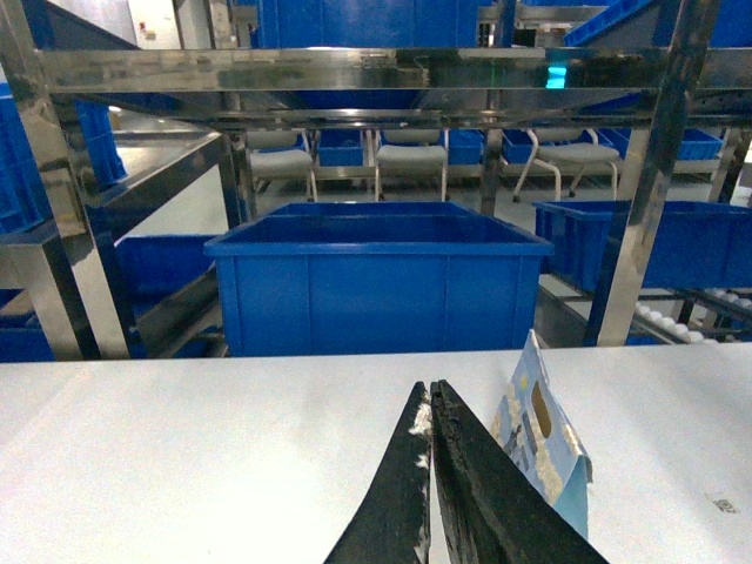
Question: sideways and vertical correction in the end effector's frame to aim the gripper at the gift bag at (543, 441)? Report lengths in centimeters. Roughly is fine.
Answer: right 10; down 17

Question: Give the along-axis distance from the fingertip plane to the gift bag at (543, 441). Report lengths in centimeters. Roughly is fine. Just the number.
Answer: 14

